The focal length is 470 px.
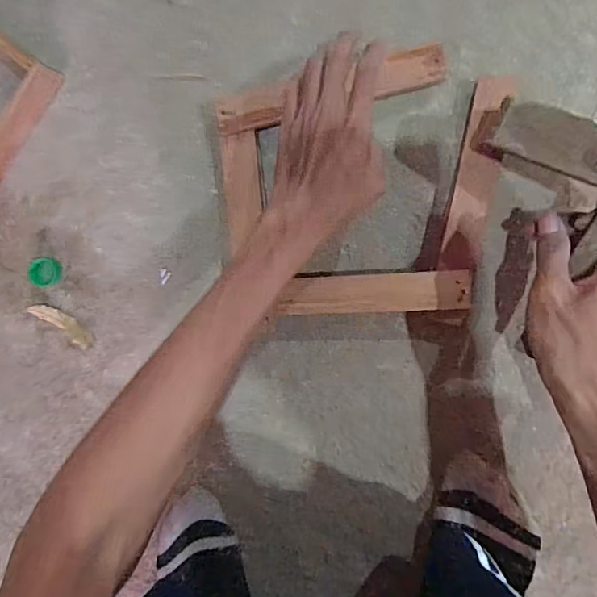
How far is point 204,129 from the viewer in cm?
46.9

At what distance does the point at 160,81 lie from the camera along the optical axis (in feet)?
1.51

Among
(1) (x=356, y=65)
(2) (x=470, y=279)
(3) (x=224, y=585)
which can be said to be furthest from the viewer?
(3) (x=224, y=585)

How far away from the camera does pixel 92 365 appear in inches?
20.43

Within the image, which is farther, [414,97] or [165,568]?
[165,568]

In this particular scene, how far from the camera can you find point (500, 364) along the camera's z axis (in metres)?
0.46

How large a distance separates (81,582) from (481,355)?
375mm

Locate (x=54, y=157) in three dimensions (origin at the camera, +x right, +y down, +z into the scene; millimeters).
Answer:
(-257, -148, 477)

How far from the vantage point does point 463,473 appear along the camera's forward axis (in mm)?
456

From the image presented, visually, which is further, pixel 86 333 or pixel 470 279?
pixel 86 333

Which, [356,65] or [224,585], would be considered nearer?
[356,65]

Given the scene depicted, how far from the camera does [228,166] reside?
0.45 metres

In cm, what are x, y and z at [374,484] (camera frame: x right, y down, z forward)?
(7.6, 18.7, 48.7)

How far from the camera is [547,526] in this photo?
0.47m

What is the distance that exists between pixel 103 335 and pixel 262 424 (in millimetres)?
201

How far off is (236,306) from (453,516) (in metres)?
0.30

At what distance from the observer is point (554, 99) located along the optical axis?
0.43 metres

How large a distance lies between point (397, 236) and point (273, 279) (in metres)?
0.17

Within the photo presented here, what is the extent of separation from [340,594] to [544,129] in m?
0.47

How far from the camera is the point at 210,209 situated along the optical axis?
0.48 metres

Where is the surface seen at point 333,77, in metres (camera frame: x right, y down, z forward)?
(0.026, -0.168, 0.354)

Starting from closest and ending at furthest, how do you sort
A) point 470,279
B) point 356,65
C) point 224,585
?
point 356,65 < point 470,279 < point 224,585

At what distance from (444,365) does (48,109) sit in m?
0.48
